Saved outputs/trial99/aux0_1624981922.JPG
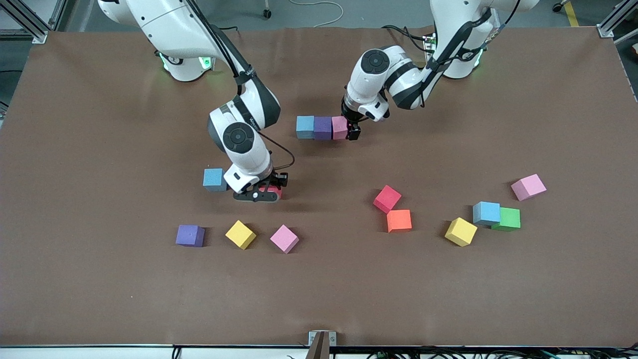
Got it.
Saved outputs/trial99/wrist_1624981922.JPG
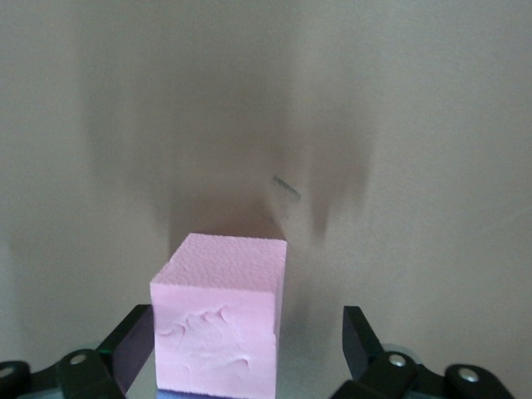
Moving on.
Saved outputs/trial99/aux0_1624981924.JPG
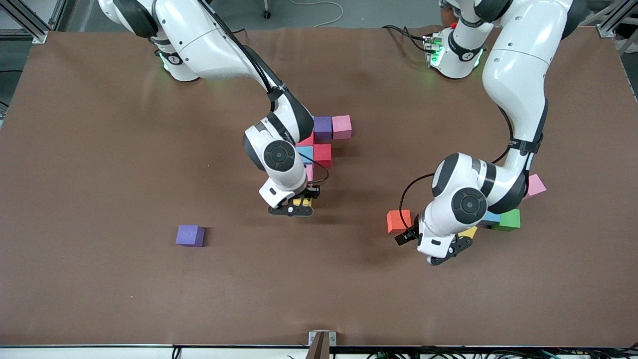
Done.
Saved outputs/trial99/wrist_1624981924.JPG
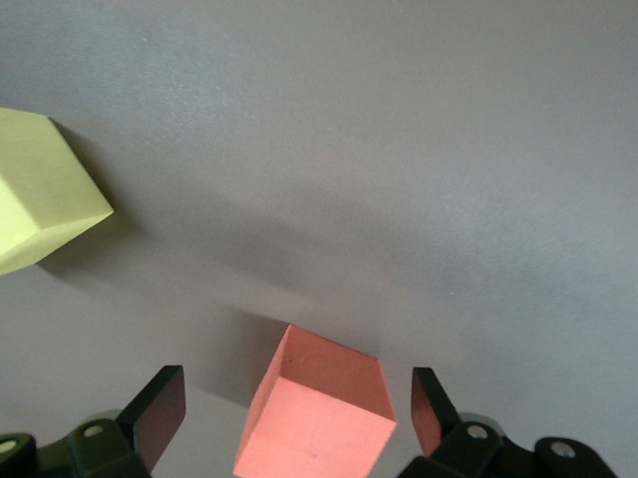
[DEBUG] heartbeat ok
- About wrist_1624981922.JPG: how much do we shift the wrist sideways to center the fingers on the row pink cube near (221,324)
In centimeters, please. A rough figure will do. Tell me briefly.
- Should be 1 cm left.
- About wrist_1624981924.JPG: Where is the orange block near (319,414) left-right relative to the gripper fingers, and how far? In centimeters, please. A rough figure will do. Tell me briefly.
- Looks like 1 cm right.
